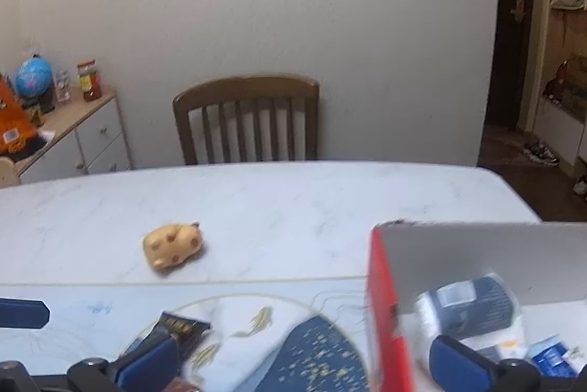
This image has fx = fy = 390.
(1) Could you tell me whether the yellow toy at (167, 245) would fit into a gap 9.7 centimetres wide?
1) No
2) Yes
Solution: 2
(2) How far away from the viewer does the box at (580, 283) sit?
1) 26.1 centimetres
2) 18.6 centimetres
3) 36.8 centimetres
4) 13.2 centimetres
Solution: 3
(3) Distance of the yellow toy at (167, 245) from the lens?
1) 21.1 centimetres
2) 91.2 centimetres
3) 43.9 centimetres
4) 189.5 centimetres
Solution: 3
